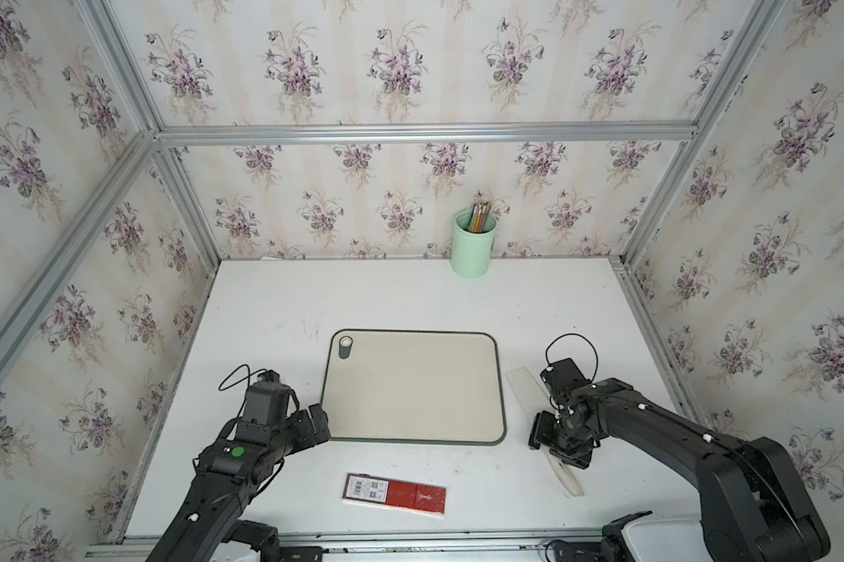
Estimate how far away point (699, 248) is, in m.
1.01
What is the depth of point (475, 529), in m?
0.80
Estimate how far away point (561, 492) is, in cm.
83.1
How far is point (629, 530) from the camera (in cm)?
64.0
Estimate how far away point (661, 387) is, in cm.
98.5
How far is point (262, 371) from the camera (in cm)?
77.0
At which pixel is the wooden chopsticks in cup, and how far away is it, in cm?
(479, 211), 110.6 cm
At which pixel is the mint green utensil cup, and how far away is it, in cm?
(471, 251), 114.0 cm
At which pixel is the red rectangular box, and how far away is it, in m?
(415, 496), 0.812 m
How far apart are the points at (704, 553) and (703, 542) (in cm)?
1.1
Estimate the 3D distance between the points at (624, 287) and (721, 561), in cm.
84.8
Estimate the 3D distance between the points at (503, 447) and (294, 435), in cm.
42.3
